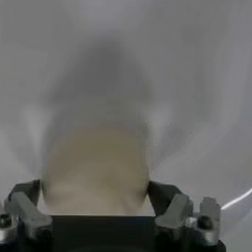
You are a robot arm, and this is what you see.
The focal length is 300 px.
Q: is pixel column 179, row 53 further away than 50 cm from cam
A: No
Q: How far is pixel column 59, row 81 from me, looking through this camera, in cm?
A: 23.3 cm
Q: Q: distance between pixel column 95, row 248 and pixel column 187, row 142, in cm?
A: 14.7 cm
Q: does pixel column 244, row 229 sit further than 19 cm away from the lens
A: Yes
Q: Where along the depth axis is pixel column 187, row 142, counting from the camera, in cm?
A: 26.3 cm
